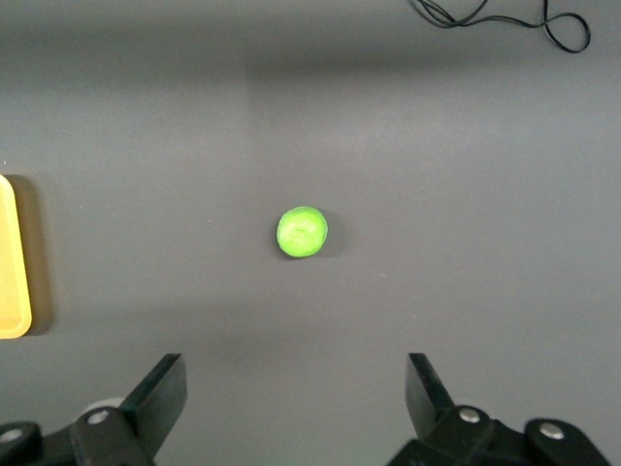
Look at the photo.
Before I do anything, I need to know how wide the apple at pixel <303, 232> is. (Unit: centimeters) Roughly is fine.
7 cm.
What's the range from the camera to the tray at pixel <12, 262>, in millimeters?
602 mm.
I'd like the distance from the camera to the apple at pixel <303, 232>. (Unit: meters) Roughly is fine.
0.52 m.
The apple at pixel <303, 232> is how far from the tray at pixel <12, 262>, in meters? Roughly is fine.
0.48 m.
